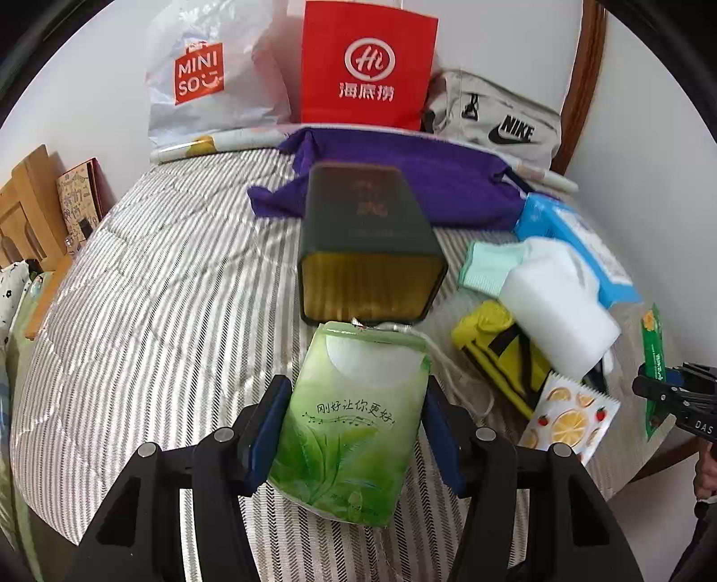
Input: I'd like to know the distance between the green tissue pack @ (354, 421) and the point at (226, 212). [cm] Leave out the unit.
Output: 25.0
Input: In terms of depth, which comes first from the camera: the green tissue pack @ (354, 421) or the yellow pouch @ (498, 345)?
Output: green tissue pack
Input: Find the depth of the point at (327, 186). [cm] Leave out the unit.
Output: 17.1
Input: Estimate the camera's range to the point at (218, 186). [cm] Leave out the unit.
Output: 28.5
Input: the point at (453, 442) further than 4 cm from cam
Answer yes or no.
Output: Yes.
Input: does the point at (568, 399) sit further than 23 cm away from the lens
Answer yes or no.
Output: No.
